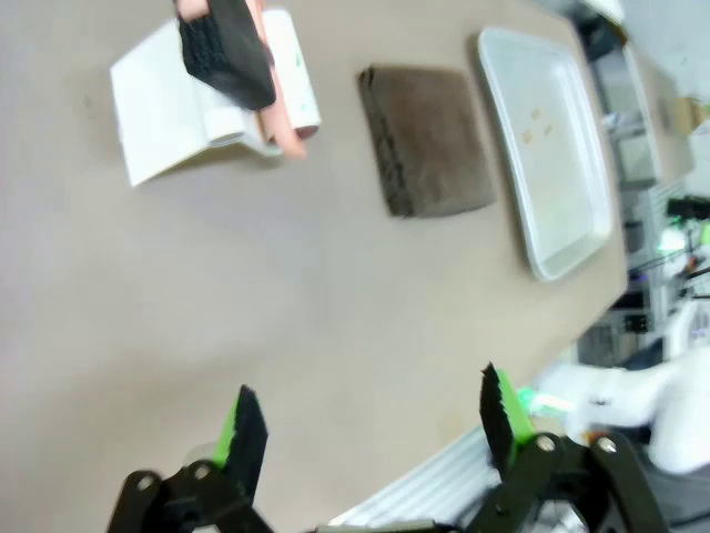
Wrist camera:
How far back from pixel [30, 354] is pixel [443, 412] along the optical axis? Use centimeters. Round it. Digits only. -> 23
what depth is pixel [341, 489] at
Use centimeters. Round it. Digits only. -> 37
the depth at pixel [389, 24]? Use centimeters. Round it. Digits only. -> 39
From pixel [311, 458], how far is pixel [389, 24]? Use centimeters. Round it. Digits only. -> 47
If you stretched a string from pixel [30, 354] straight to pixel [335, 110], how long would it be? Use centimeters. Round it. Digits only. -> 34
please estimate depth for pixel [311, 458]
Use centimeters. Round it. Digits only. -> 35
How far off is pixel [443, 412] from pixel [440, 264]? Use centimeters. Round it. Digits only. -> 17
